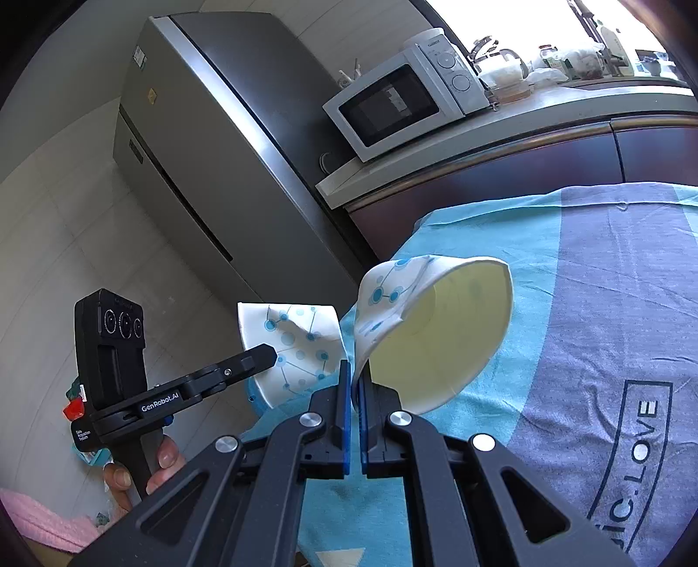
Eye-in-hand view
**Question:** What distance is the surface at (530,396) from the camera at? I need it in centimetres. Round it. Return JSON.
**Answer:** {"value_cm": 13}

**Question:** What distance is the surface at (160,217) from the camera at? I need it in centimetres. Round it. Return JSON.
**Answer:** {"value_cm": 103}

**Question:** What distance separates the surface at (219,261) from the surface at (352,180)? I need it in centimetres. Round it. Return JSON.
**Answer:** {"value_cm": 68}

